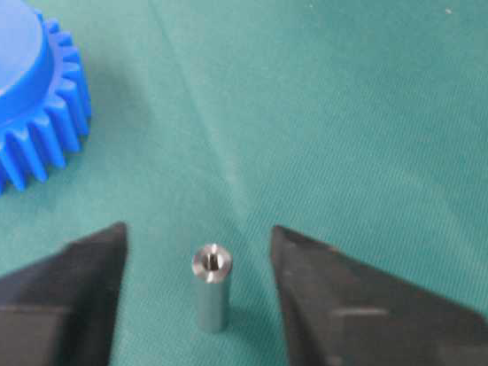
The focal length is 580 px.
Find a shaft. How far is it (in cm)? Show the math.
Position in the image: (211, 288)
Edge pixels: (196, 288), (228, 288)
Apparent size = 228 - 196 = 32 px
True size ≈ 1.0 cm
Distance from the camera = focal length * true size / apparent size = 580 * 1.0 / 32 = 18.1 cm
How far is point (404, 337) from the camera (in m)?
0.09
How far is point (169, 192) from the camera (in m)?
0.23
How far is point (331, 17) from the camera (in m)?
0.28
